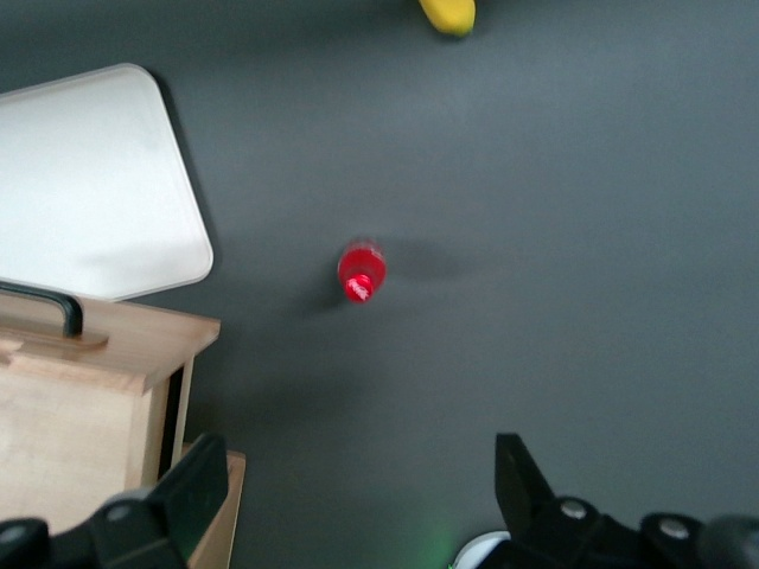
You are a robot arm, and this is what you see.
I want to know the distance between the gripper fingertips and the red bottle. Tell me briefly. -> The distance separating the red bottle from the fingertips is 30.9 centimeters.
